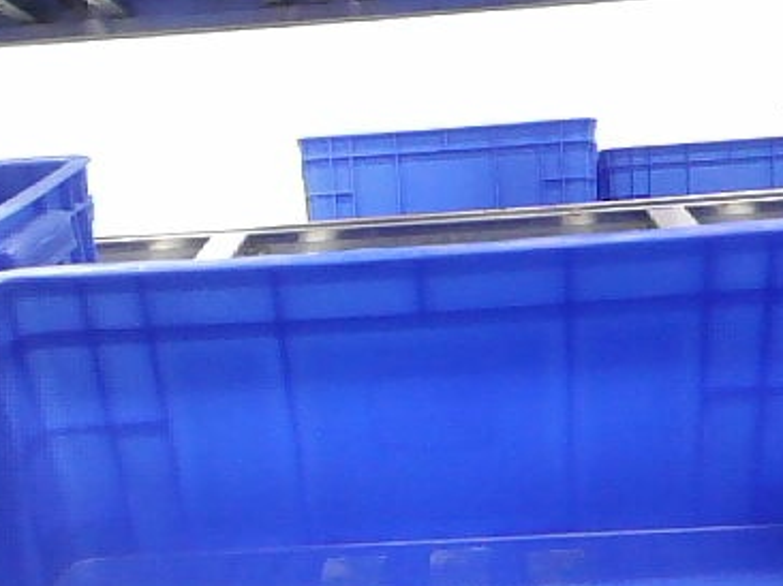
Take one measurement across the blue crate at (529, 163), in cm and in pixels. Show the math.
Actual span ≈ 41.8 cm
Edge pixels: (305, 180), (595, 159)
Apparent span = √((595 − 305)² + (180 − 159)²) = 291 px
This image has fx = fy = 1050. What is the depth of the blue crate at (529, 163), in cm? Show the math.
Depth = focal length × actual span / apparent span = 1050 × 41.8 / 291 = 150.8 cm
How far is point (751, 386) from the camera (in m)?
0.514
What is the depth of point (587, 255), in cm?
48.9
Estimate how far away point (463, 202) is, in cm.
152.7
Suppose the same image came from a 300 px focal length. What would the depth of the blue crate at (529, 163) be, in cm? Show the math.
Depth = focal length × actual span / apparent span = 300 × 41.8 / 291 = 43.1 cm
